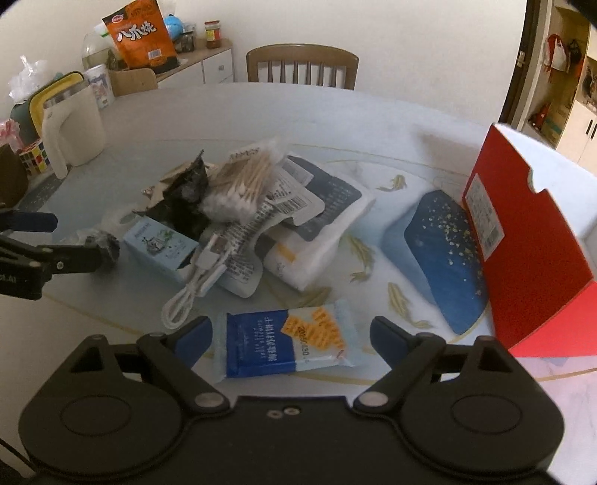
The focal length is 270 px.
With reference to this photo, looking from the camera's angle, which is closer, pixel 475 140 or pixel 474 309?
pixel 474 309

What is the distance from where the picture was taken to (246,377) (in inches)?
6.58

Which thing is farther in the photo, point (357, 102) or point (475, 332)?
point (357, 102)

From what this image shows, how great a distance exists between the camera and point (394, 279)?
21.9cm

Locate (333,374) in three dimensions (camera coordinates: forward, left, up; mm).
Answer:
(169, -27, -76)

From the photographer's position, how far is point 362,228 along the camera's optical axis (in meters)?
0.26

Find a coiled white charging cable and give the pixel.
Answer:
[194,283]

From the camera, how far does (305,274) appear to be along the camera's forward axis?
0.20 meters

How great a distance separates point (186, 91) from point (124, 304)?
0.58 m

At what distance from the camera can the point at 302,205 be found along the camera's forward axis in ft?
0.70

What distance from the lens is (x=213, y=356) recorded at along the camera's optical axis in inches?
6.85

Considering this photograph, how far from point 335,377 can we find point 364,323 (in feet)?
0.15

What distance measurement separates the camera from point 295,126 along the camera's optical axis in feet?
1.44

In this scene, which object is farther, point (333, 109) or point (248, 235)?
point (333, 109)

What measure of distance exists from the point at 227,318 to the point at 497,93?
1.63m

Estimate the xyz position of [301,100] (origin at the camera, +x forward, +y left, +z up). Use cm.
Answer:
(52.1, -1.9, 33.1)

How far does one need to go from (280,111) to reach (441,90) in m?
1.10

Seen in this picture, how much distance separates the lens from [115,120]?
0.46m
